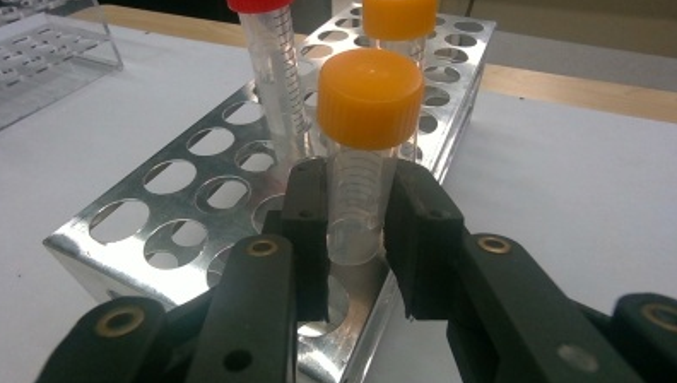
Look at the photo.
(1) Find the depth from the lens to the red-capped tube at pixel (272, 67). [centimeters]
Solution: 13.1 centimetres.
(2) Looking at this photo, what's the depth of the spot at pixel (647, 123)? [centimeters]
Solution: 29.1 centimetres.
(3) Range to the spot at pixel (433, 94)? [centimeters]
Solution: 17.6 centimetres.
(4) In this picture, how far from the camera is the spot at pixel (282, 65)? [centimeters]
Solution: 13.2 centimetres.
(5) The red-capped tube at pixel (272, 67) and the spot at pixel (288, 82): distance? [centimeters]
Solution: 0.9 centimetres.
